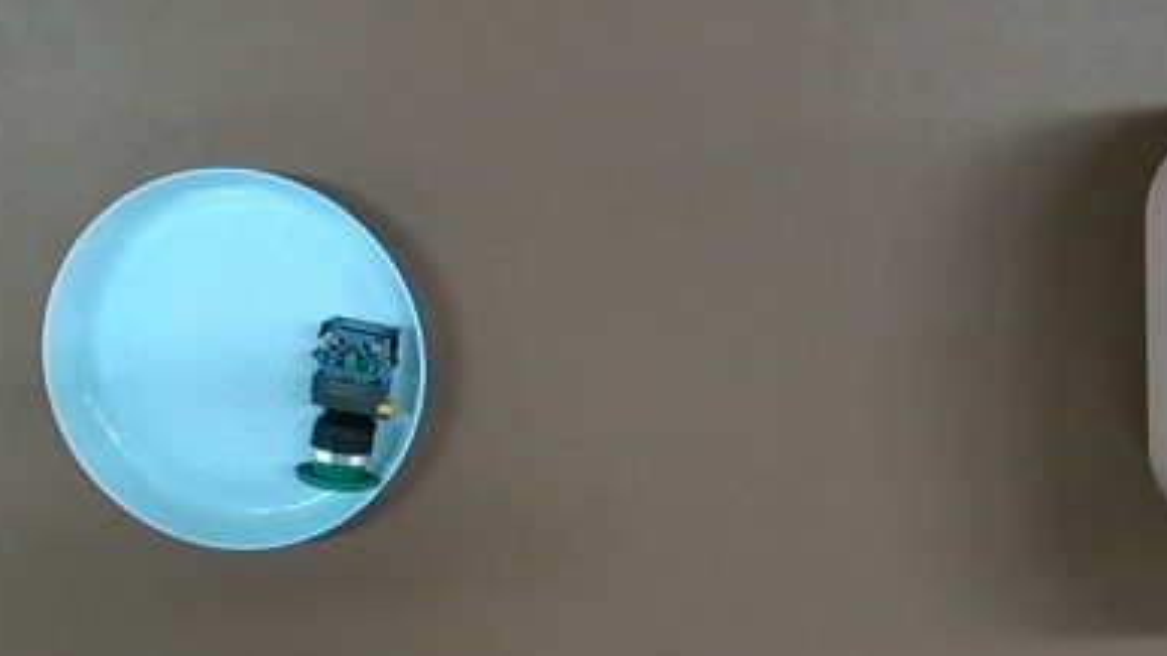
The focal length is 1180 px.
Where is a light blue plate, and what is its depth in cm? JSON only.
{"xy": [195, 294], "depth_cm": 56.5}
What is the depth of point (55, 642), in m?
0.598
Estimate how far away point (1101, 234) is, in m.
0.548
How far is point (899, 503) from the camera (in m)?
0.570
